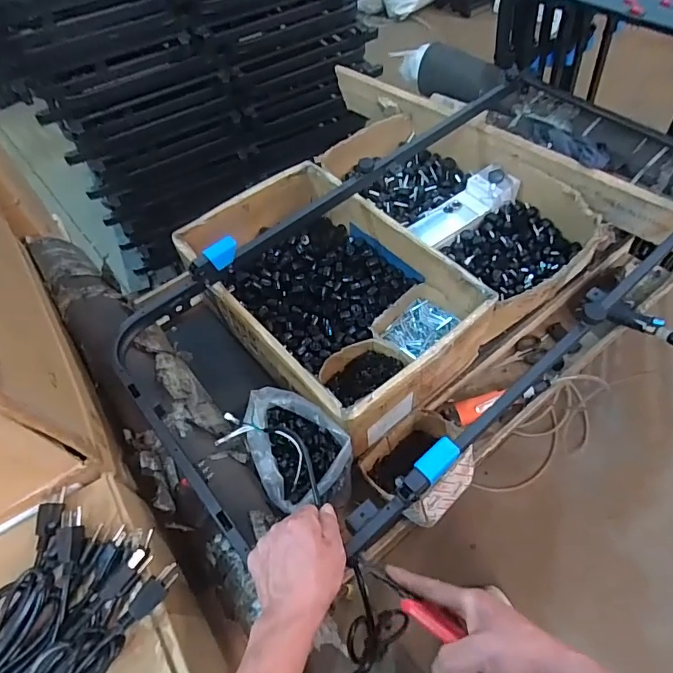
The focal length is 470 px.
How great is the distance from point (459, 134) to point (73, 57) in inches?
40.69

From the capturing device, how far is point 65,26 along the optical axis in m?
1.20

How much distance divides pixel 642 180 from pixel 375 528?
2.956ft

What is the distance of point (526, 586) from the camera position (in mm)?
1299

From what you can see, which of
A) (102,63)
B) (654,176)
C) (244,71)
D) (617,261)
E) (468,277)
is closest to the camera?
(468,277)

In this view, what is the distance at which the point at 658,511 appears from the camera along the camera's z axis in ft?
4.61

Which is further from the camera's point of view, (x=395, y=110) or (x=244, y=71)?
(x=244, y=71)

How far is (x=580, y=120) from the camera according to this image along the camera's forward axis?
40.82 inches

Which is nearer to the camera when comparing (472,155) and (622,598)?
(472,155)

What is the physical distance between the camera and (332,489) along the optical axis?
2.208 ft

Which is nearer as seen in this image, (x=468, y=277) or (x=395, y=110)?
(x=468, y=277)

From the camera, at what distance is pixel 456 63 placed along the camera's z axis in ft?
3.95

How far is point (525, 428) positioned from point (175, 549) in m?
1.22

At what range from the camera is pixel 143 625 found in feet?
1.64

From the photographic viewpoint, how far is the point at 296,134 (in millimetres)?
1869

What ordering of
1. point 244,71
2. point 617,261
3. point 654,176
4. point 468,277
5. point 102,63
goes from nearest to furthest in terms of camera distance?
point 468,277 < point 654,176 < point 617,261 < point 102,63 < point 244,71

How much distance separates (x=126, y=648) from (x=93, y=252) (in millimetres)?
2028

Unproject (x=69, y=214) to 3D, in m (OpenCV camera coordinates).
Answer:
(-1.377, -0.631, 2.436)

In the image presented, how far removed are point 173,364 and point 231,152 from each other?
1158 mm

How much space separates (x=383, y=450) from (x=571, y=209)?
658mm

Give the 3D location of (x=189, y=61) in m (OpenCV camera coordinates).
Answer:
(-0.435, -0.812, 1.393)

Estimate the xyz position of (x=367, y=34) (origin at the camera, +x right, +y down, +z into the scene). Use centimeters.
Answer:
(10.8, -105.6, 164.9)

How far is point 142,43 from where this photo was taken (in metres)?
1.30
